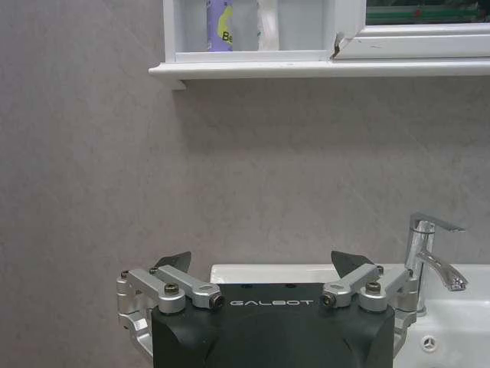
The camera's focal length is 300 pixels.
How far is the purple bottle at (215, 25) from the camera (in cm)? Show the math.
True size ≈ 4.0 cm
Edge pixels: (207, 25), (231, 25)
Apparent size = 231 - 207 = 24 px
Distance = focal length · true size / apparent size = 300 · 4.0 / 24 = 50.0 cm
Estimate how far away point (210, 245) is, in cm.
65.2
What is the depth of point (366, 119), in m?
0.60
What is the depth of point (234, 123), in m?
0.61
